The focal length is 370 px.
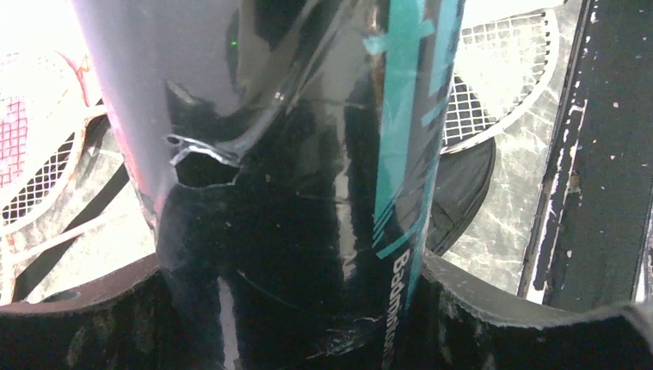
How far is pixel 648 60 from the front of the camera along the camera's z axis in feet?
0.917

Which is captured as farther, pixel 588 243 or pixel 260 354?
pixel 588 243

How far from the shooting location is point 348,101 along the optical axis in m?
0.057

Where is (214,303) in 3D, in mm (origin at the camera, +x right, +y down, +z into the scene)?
(-23, 25, 76)

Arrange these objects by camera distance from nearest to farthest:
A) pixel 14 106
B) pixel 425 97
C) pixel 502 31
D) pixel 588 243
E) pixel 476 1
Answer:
1. pixel 425 97
2. pixel 588 243
3. pixel 476 1
4. pixel 502 31
5. pixel 14 106

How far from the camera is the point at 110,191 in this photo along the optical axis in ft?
1.203

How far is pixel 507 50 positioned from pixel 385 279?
0.295 meters

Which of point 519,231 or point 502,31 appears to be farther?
point 502,31

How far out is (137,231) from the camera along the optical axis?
1.143 feet

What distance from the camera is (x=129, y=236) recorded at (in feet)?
1.145

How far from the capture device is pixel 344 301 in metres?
0.076

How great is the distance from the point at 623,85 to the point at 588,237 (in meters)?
0.120

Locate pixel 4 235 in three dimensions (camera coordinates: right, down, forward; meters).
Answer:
(-0.317, 0.050, 0.356)

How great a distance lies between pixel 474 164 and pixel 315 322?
23.6cm

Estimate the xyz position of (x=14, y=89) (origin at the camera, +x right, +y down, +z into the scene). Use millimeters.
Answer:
(-328, -100, 380)

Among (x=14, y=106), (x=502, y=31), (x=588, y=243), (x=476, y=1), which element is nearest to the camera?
(x=588, y=243)

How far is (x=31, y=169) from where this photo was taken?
0.363 meters

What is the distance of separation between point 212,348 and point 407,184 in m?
0.058

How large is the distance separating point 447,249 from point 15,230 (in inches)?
15.66

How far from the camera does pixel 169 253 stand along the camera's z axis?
75 millimetres

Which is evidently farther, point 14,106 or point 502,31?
point 14,106

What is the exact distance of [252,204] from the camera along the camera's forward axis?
6.3cm

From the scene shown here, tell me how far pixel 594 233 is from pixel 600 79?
12.0 cm
